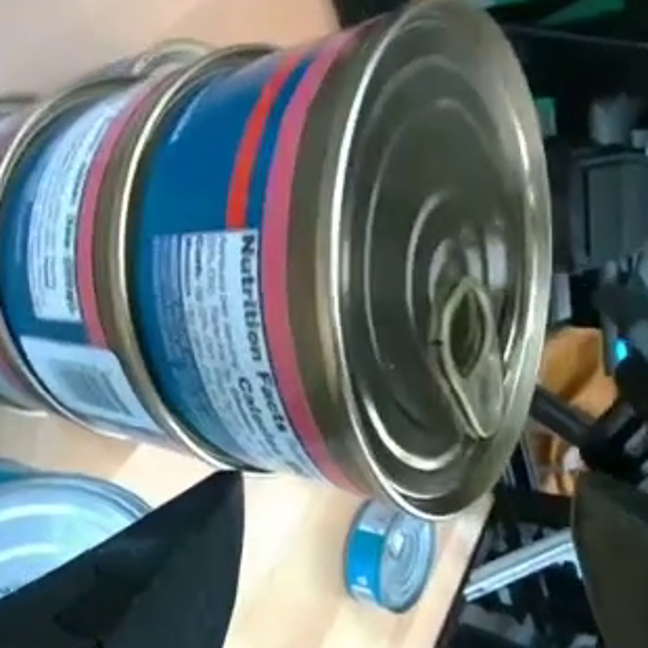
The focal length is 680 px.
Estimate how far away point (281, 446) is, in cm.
11.1
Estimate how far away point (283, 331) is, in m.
0.099
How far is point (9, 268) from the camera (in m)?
0.132
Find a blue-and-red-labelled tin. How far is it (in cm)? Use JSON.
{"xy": [331, 272], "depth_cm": 9.4}
